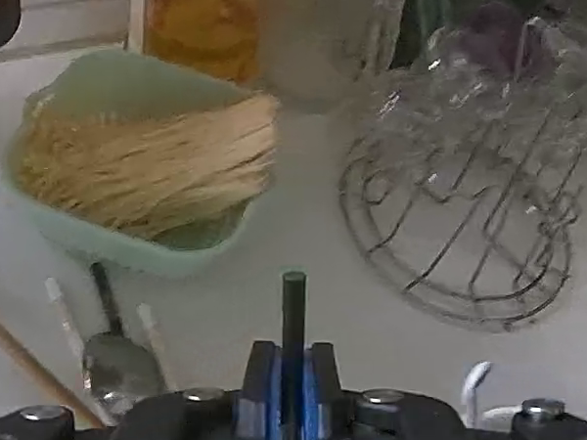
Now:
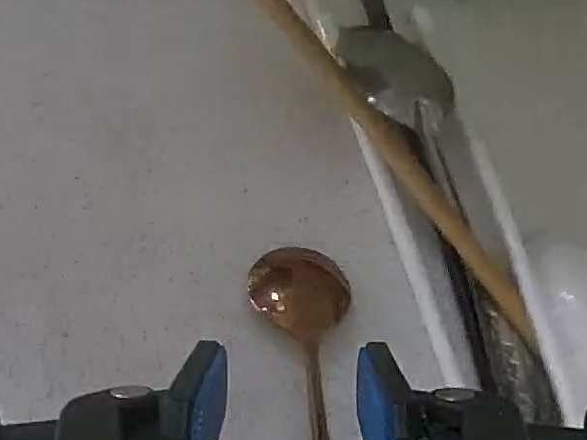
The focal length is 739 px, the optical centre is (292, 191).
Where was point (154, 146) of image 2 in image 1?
out of view
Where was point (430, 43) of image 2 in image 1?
[153, 337]
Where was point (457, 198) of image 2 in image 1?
out of view
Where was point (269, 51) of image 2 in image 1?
[39, 367]
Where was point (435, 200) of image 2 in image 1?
out of view
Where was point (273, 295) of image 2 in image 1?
out of view
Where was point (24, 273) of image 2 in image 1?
out of view
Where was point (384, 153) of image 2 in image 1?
out of view
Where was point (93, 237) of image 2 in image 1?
out of view
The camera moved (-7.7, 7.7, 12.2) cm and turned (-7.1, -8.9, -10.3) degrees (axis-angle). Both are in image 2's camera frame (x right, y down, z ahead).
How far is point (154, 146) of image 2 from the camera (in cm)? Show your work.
Same point in image 1: out of view, so can't triangulate
Depth ≈ 23.5 cm
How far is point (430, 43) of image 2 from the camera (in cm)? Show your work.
Same point in image 1: (153, 337)
Lens distortion: small
Corrected for the turn = (153, 337) rotated by (7.1, 8.9, 10.3) degrees = (255, 226)
Disparity in y = 226 − 43 = 183 px
Pixels from centre = 226 − 191 = 35 px
Depth = (focal length × move down − pixels from centre × move ahead) / disparity = (739 × 7.7 − 35 × 12.2) / 183 = (5690.3 − 427) / 183 = 5263.3 / 183 = 28.8 cm
